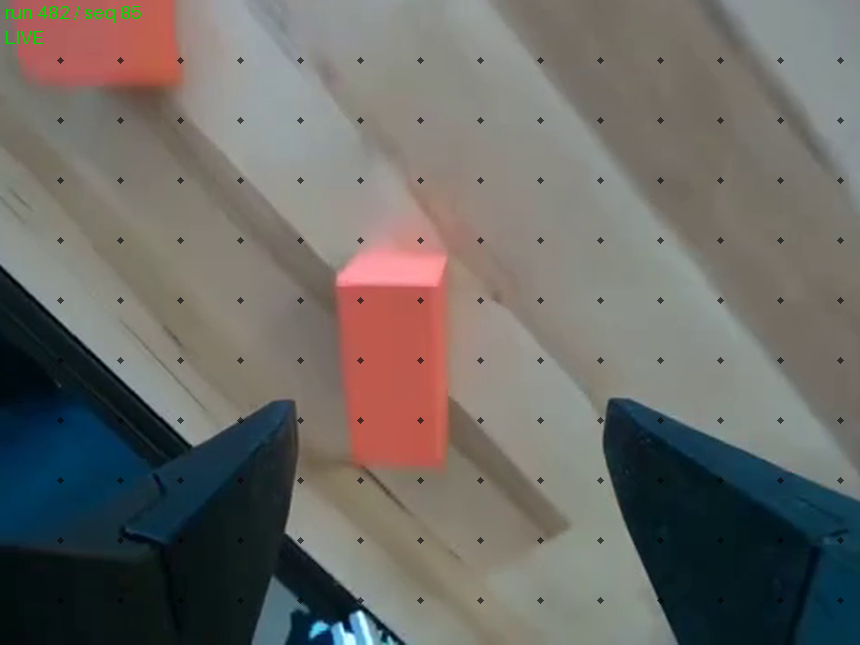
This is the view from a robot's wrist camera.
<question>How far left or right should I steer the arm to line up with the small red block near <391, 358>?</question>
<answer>Around 0.013 m to the left.</answer>
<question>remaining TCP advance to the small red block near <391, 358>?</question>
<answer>The small red block near <391, 358>: 0.058 m.</answer>
